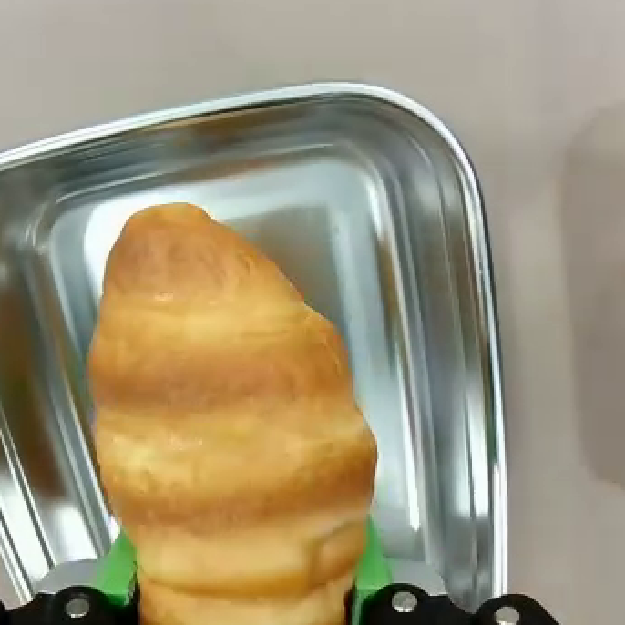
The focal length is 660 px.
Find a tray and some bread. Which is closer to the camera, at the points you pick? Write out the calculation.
Tray: at (345, 179), depth ≈ 18.0 cm
Bread: at (235, 447), depth ≈ 10.1 cm
Comparison: 10.1 < 18.0
Closer to the camera: bread
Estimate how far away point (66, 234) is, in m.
0.186
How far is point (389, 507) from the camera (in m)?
0.206
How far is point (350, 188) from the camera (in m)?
0.181
